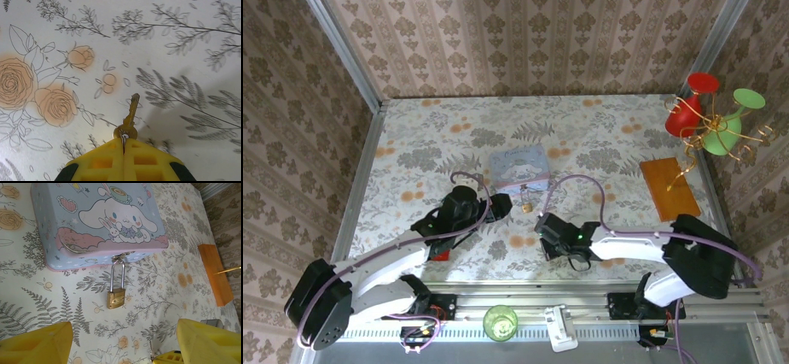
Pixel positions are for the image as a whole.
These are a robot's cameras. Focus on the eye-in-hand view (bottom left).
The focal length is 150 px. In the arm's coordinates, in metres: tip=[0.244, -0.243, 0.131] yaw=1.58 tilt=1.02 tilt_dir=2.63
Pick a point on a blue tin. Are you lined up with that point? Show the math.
Blue tin: at (75, 228)
Where the gripper would land, going straight down: (64, 330)
Error right in the picture ≈ -0.027 m (as if seen from straight overhead; perspective puts the point's pixel right of the landing spot)
Error up in the picture ≈ 0.090 m
Picture right, in the arm's axes = (cos(yaw), sin(yaw)) = (cos(1.58), sin(1.58)) = (-0.009, 1.000)
Picture up, in the arm's axes = (-sin(yaw), cos(yaw)) = (-1.000, -0.009)
Move = error right × picture right + error up × picture up = -0.027 × (-0.009, 1.000) + 0.090 × (-1.000, -0.009) = (-0.090, -0.028) m
New position = tip + move = (0.244, -0.243) + (-0.090, -0.028) = (0.154, -0.271) m
Length of the move = √((-0.090)² + (-0.028)²) = 0.094 m
Lined up (within 0.02 m)? 0.094 ≥ 0.02, so no
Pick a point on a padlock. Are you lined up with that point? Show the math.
Padlock: at (116, 298)
Where the gripper would land, going straight down: (64, 330)
Error right in the picture ≈ 0.061 m
Error up in the picture ≈ 0.043 m
Picture right, in the arm's axes = (cos(yaw), sin(yaw)) = (cos(1.58), sin(1.58)) = (-0.009, 1.000)
Picture up, in the arm's axes = (-sin(yaw), cos(yaw)) = (-1.000, -0.009)
Move = error right × picture right + error up × picture up = 0.061 × (-0.009, 1.000) + 0.043 × (-1.000, -0.009) = (-0.044, 0.061) m
New position = tip + move = (0.244, -0.243) + (-0.044, 0.061) = (0.200, -0.182) m
Length of the move = √((-0.044)² + 0.061²) = 0.075 m
Lined up (within 0.02 m)? 0.075 ≥ 0.02, so no
